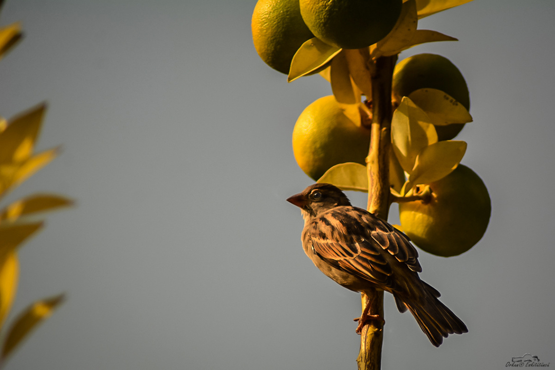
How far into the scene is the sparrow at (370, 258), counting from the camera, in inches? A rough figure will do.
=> Around 15 inches.
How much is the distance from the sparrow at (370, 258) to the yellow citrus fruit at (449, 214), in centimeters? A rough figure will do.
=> Around 5 centimeters.
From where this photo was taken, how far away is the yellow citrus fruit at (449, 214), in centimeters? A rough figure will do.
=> Around 36 centimeters.
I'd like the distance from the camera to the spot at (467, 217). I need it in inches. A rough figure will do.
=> Around 14 inches.
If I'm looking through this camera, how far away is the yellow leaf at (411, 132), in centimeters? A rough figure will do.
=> Around 36 centimeters.
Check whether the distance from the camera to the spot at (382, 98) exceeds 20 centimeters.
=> Yes.
